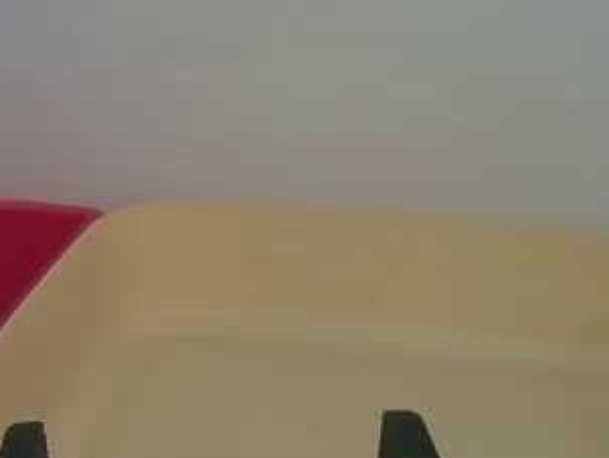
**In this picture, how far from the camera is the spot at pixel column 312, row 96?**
Looks like 19.2 in.

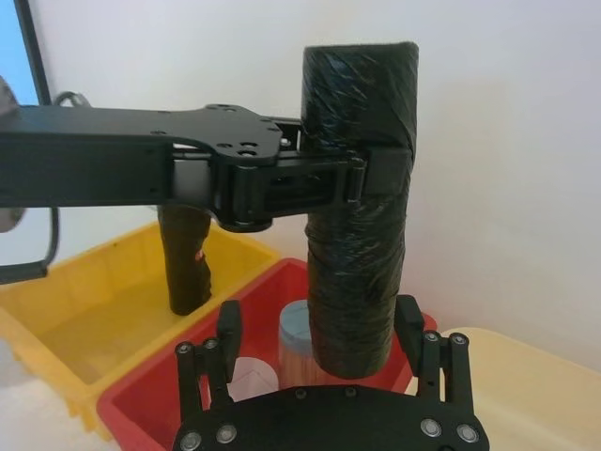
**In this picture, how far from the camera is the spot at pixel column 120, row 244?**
Looks like 17.5 in.

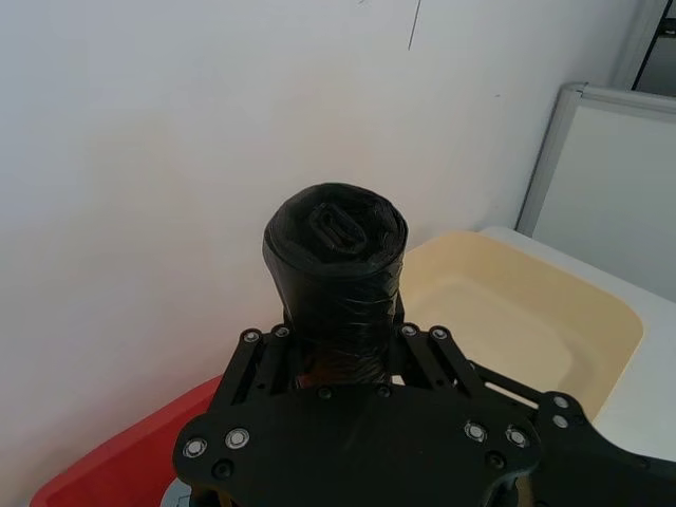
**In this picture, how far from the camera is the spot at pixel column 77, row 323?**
Looks like 11.8 in.

